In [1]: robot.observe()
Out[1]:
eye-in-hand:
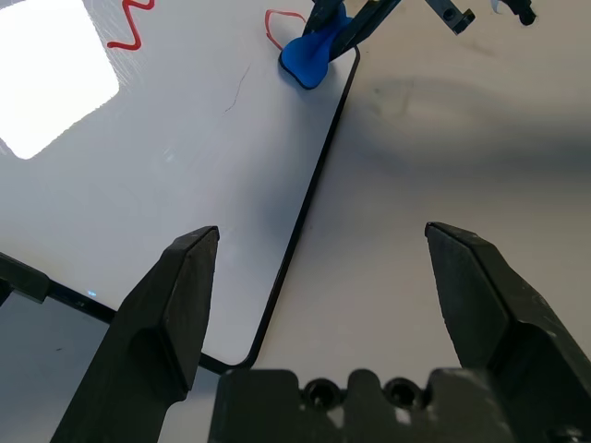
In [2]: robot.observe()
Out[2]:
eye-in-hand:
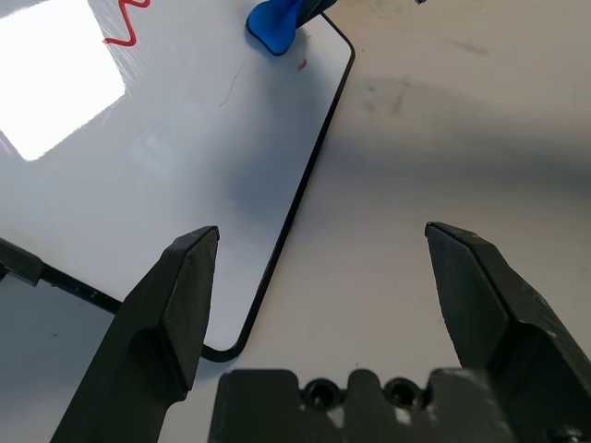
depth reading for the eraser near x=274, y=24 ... 5 inches.
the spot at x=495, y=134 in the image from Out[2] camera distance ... 6 inches.
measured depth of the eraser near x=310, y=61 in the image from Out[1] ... 5 inches.
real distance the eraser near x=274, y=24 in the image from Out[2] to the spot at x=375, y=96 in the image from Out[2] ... 2 inches.
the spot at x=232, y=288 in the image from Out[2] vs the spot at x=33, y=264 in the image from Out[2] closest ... The spot at x=33, y=264 in the image from Out[2].
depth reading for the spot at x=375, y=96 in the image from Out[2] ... 6 inches.
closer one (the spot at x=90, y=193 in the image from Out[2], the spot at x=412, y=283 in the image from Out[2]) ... The spot at x=90, y=193 in the image from Out[2].
